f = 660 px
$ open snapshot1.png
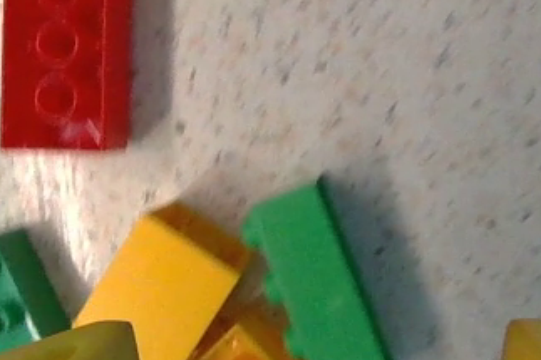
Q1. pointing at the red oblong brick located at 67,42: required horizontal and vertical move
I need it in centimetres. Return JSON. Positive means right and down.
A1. {"right_cm": -7.2, "down_cm": -0.5}

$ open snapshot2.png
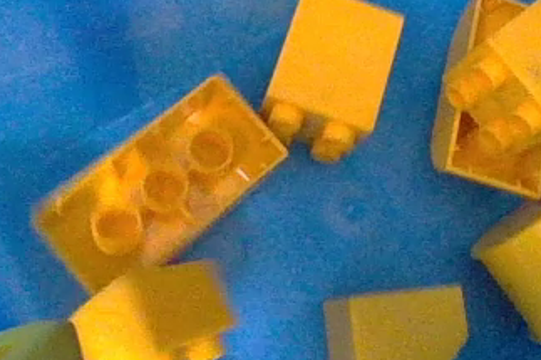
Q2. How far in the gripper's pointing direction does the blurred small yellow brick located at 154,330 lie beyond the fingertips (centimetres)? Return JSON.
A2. {"answer_cm": 3.9}

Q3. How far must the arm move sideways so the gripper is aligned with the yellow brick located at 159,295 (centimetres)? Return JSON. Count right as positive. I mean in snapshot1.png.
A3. {"right_cm": -4.1}

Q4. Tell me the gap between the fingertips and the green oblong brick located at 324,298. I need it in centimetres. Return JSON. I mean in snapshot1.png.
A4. {"answer_cm": 8.1}

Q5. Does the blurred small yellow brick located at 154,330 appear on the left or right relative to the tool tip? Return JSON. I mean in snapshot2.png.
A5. {"answer": "left"}

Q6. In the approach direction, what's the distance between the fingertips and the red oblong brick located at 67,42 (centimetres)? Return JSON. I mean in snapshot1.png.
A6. {"answer_cm": 11.2}

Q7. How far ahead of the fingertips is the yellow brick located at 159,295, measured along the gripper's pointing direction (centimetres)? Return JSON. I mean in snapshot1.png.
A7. {"answer_cm": 6.7}

